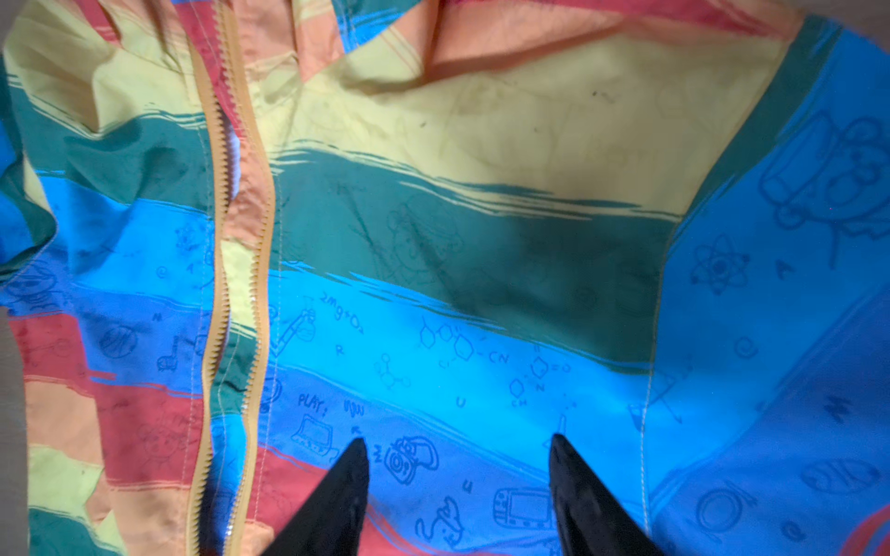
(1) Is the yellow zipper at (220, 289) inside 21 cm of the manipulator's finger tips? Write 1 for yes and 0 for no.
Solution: 1
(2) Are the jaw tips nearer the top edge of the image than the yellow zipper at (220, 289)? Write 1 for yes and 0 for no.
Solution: 0
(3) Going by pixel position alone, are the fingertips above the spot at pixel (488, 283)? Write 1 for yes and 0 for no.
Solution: 0
